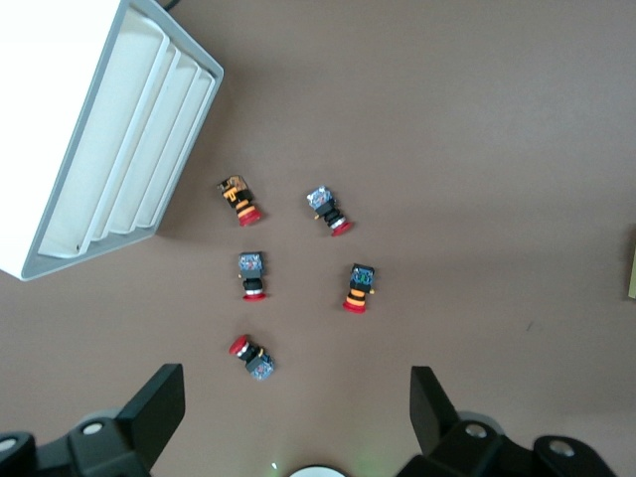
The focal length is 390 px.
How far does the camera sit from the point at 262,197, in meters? 0.619 meters
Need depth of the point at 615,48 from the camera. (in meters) 0.575 meters
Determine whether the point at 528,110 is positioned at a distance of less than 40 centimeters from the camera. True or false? False
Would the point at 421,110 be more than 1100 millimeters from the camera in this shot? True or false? False
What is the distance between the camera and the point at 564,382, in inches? 26.3 inches
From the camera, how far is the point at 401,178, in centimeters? 61.2 centimeters
